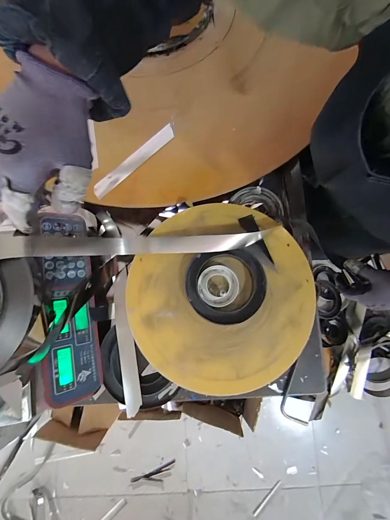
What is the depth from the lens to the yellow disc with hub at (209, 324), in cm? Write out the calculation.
Opposite edges: (221, 203), (221, 396)
Real size across the line of sight ≈ 35.2 cm
Size in pixels = 396 − 203 = 193 px
Focal length ≈ 240 px
Depth = focal length × real size / size in pixels = 240 × 35.2 / 193 = 43.8 cm
